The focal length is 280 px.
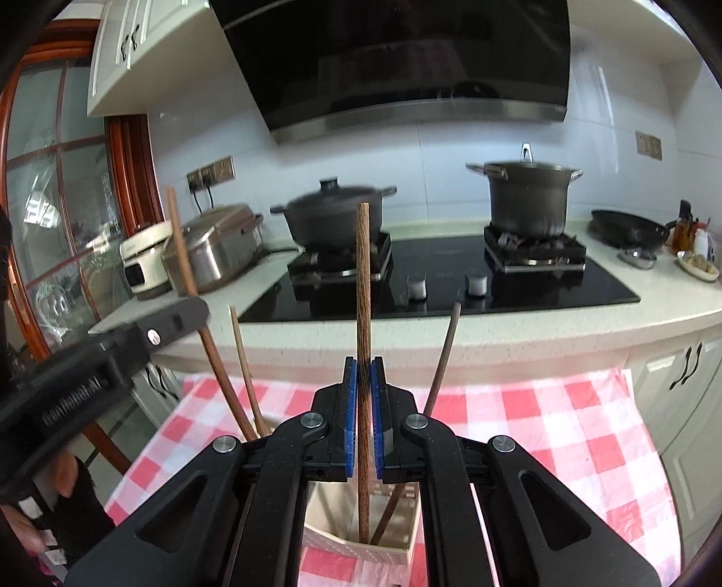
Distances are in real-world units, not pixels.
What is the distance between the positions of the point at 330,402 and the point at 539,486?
72 mm

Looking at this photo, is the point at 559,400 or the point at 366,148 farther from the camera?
the point at 366,148

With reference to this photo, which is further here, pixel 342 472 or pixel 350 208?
pixel 350 208

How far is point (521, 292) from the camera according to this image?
43.7cm

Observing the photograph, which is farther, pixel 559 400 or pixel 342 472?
pixel 559 400

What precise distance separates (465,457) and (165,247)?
0.89 metres

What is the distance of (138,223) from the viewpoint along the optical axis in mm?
973

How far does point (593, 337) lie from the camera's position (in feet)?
1.00

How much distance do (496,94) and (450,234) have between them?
17.95 inches

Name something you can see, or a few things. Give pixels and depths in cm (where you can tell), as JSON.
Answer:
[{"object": "red-and-white checked cloth", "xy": [541, 429], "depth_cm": 29.0}, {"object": "hob", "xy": [451, 280], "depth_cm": 51.9}, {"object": "frying pan", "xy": [627, 228]}, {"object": "kitchen counter", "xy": [496, 334], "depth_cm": 35.4}, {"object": "rice cooker", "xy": [217, 249], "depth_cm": 68.3}]

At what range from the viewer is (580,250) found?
0.45 metres

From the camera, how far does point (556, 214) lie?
0.46 metres

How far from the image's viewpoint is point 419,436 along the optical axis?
7.2 cm

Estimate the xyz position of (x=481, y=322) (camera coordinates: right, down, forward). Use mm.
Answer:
(176, 35, 386)

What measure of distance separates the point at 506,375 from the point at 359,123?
2.382 ft

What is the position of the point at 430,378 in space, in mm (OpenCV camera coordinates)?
(103, 120, 402)

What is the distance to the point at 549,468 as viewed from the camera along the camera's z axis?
0.23 m

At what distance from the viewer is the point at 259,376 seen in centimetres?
48.9
